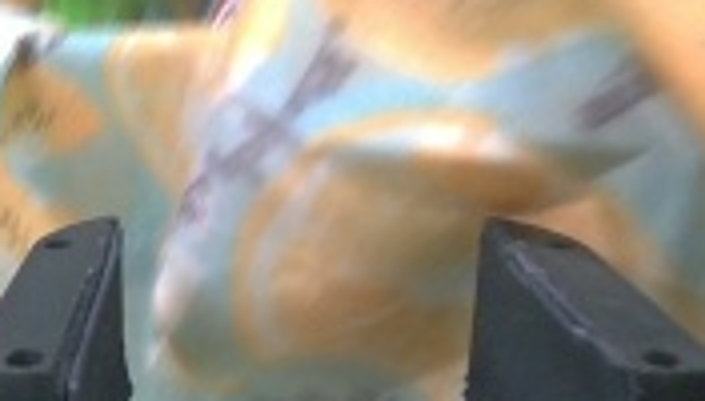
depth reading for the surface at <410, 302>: 130 mm.
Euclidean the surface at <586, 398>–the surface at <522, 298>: 15 mm.
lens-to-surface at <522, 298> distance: 92 mm.
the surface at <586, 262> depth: 94 mm.
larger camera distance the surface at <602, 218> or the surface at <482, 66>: The surface at <482, 66>.
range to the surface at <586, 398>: 80 mm.
